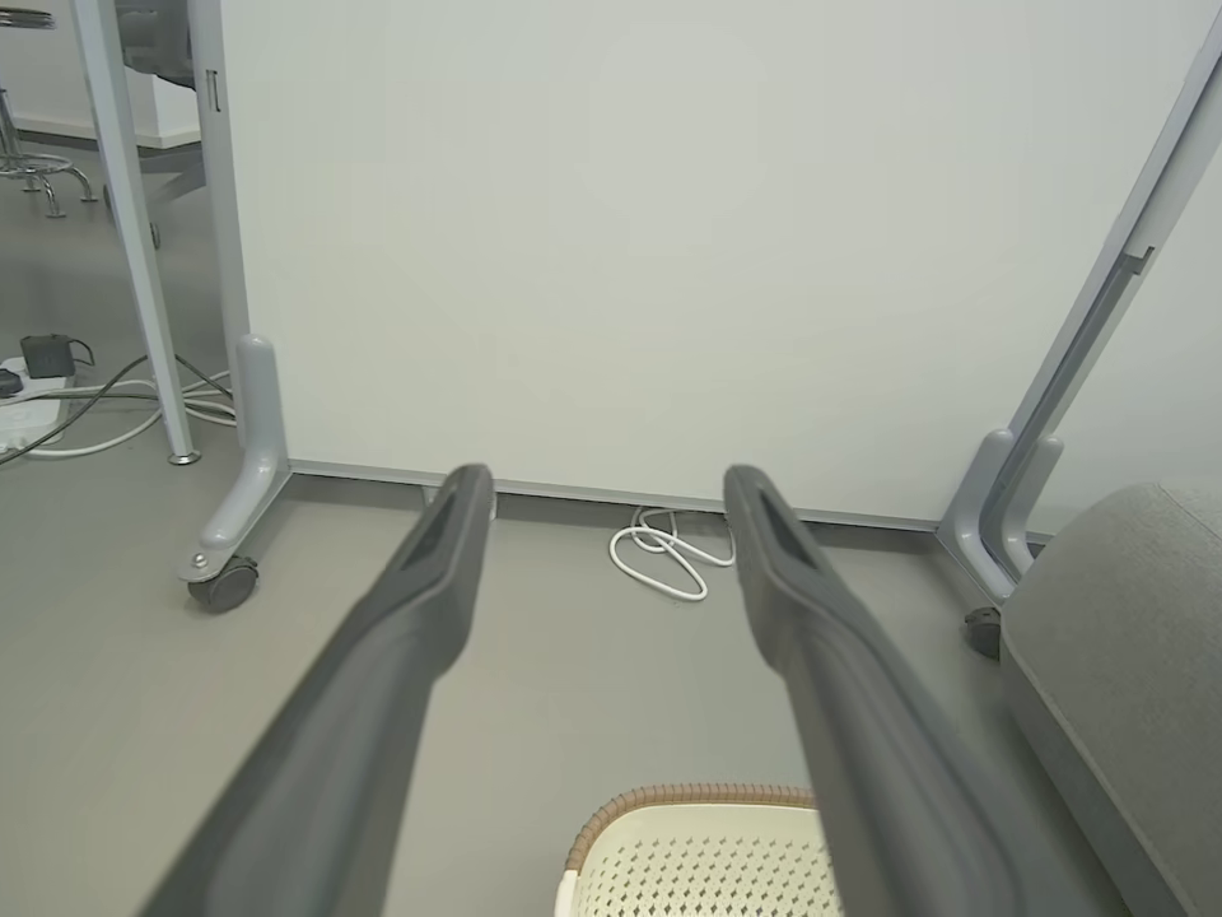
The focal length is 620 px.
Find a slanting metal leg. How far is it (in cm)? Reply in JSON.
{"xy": [265, 466], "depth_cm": 75.5}
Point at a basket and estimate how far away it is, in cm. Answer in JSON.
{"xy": [689, 848], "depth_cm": 44.2}
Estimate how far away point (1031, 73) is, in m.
0.615
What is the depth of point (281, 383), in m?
0.735
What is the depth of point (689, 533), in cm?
92.0
